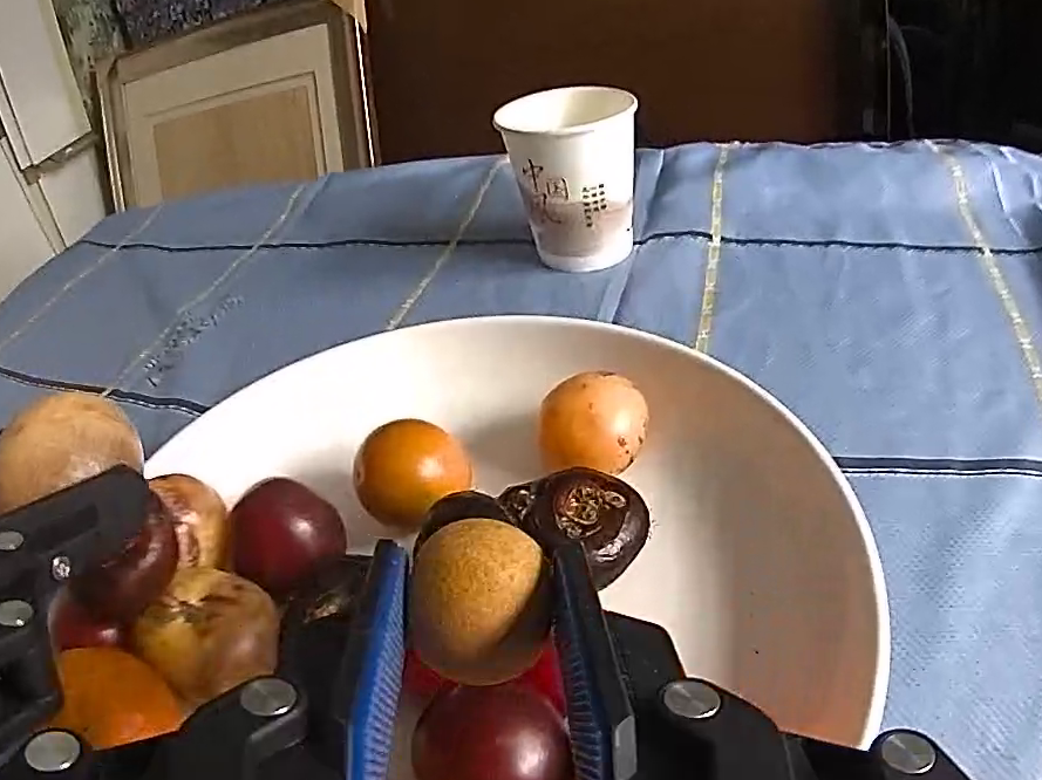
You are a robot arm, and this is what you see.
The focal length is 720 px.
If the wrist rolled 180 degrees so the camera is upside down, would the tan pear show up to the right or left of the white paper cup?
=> Right.
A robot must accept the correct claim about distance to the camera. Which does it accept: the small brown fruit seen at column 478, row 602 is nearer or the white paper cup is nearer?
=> The small brown fruit is nearer.
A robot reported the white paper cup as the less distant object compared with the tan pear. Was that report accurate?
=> No.
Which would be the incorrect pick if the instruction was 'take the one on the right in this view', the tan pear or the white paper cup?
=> The tan pear.
